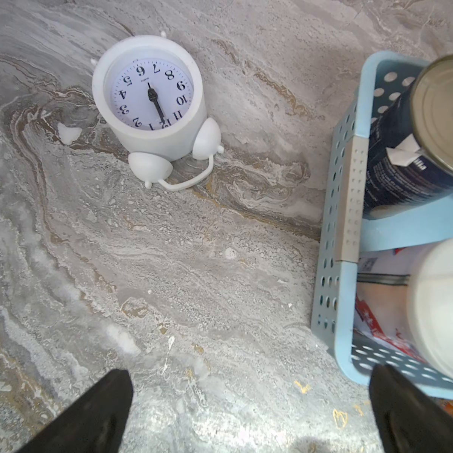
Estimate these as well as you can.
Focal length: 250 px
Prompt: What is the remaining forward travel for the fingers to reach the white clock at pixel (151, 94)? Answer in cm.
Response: 17.2 centimeters.

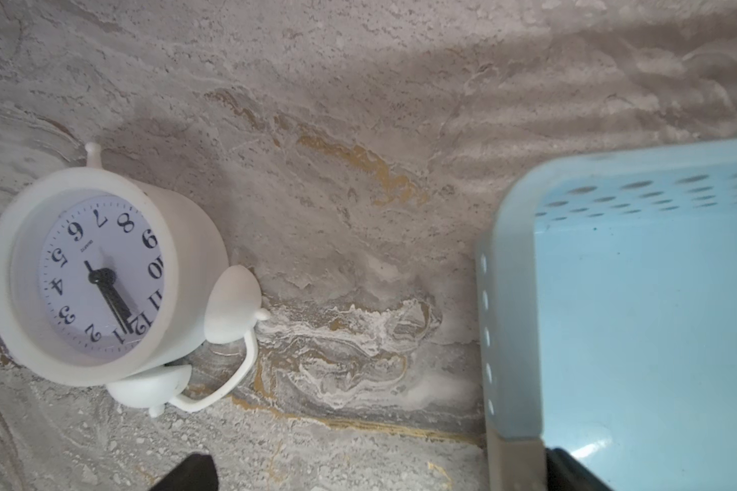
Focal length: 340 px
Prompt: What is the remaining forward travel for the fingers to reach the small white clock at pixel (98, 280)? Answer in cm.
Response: 6.5 centimeters.

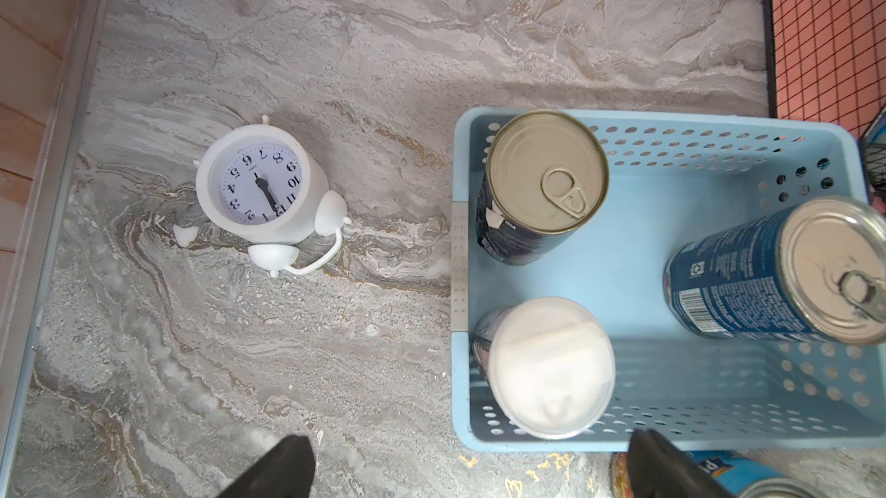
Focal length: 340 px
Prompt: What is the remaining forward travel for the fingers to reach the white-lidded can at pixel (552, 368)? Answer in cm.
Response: 6.3 centimeters.

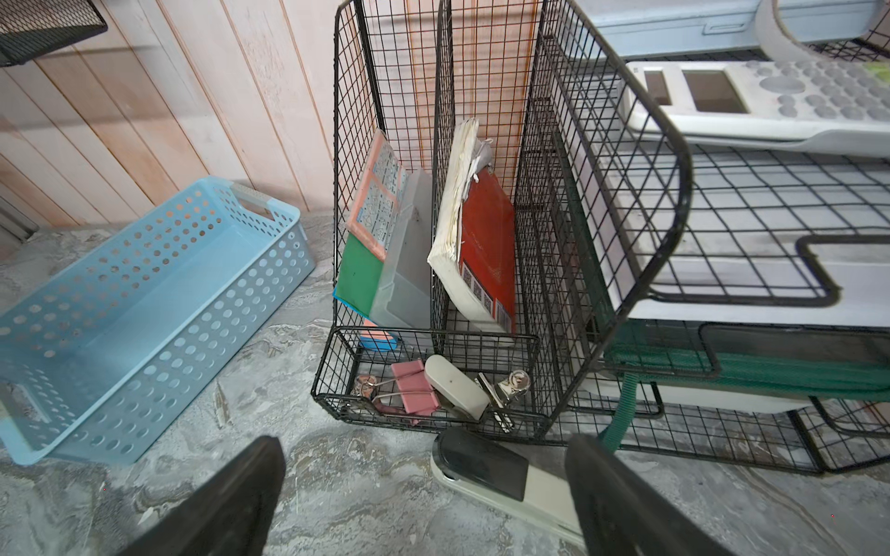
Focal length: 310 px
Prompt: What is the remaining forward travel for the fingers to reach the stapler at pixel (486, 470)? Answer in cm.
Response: 7.5 centimeters.

